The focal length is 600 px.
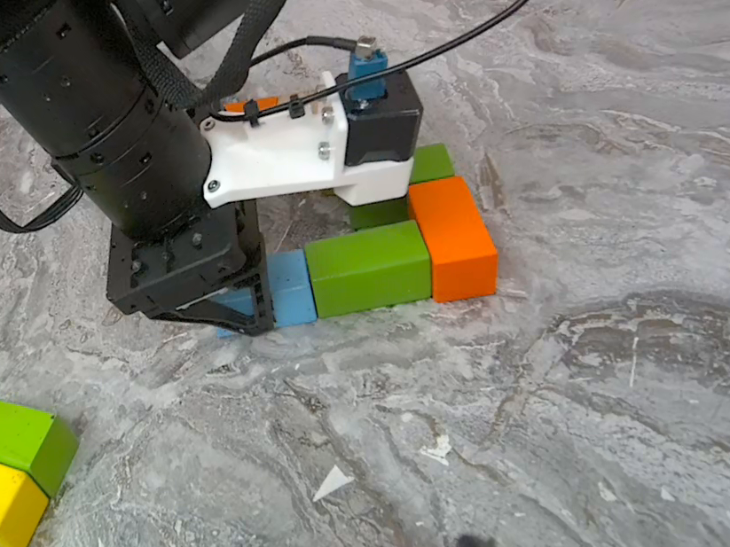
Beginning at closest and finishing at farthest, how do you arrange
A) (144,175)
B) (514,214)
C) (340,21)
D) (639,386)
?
(144,175) < (639,386) < (514,214) < (340,21)

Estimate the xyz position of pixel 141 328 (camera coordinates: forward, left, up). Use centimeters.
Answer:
(34.6, 13.7, -3.3)

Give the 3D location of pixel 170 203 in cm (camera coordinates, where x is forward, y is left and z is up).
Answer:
(24.6, 8.4, 2.8)

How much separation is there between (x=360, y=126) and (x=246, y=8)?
0.071 meters

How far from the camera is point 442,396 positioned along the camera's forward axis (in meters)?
0.310

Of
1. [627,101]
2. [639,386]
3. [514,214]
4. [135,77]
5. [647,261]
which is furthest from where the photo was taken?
[627,101]

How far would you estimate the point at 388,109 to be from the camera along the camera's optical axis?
0.262 meters

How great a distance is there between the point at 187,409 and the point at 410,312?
129mm

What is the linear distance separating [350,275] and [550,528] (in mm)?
130

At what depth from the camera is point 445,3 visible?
22.31 inches

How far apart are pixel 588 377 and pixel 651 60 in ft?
0.815

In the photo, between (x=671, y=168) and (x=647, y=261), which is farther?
(x=671, y=168)

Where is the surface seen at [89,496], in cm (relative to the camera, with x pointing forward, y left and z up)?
(28.0, 13.8, -10.6)

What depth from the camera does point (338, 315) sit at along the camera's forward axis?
1.130 feet

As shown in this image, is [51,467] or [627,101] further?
[627,101]

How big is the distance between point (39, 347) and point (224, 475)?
154mm

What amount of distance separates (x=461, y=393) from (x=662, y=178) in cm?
17.2

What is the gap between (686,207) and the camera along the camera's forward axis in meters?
0.379

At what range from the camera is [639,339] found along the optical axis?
0.326 m

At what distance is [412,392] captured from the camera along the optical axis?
313 mm

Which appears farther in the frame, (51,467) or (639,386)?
(639,386)

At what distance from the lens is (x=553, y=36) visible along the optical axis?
505 mm

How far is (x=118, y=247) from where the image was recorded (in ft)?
0.861
